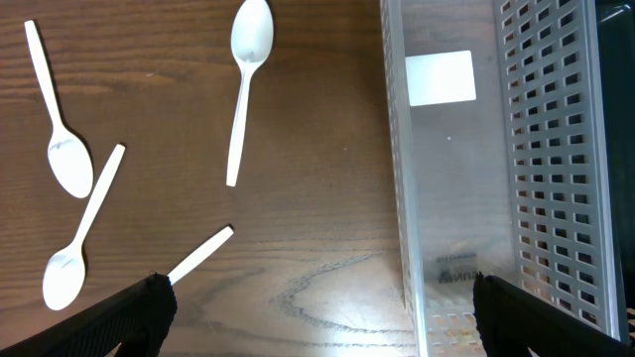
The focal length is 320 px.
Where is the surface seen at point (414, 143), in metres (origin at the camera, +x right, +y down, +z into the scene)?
(0.086, -0.033, 0.293)

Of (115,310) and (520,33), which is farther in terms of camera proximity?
(520,33)

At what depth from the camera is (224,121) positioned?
0.974 feet

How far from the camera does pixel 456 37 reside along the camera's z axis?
0.291 metres

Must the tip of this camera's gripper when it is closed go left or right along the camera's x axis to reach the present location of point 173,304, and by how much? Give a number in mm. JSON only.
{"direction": "left", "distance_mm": 45}

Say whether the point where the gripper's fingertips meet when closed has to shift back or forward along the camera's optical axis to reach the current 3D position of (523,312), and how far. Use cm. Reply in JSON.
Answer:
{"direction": "back", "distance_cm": 2.4}

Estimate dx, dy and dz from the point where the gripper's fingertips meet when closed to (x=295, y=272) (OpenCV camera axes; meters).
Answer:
(-0.022, 0.052, 0.202)

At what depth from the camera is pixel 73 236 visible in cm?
30.1

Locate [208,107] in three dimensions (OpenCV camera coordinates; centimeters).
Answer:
(-10.3, -6.6, 29.7)

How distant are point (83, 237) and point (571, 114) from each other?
0.413 metres

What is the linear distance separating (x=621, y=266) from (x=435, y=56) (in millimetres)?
251

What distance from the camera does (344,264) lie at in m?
0.296

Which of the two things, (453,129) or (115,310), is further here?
(453,129)

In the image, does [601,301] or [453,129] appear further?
[453,129]

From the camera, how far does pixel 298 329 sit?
29.8 centimetres

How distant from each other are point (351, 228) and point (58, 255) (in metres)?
0.276

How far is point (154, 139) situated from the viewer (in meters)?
0.298

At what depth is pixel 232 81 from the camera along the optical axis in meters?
0.296

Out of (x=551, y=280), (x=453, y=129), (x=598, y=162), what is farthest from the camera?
(x=453, y=129)

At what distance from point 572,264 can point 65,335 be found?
0.281 metres

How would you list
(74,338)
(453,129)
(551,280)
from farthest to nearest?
(453,129), (551,280), (74,338)

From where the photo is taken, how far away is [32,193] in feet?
0.987

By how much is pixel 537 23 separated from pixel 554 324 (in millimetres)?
259

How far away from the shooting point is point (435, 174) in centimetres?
29.3

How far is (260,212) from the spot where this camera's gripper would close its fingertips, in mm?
209

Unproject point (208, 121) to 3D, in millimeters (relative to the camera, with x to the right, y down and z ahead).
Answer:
(-103, -53, 297)

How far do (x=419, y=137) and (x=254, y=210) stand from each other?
0.165 metres
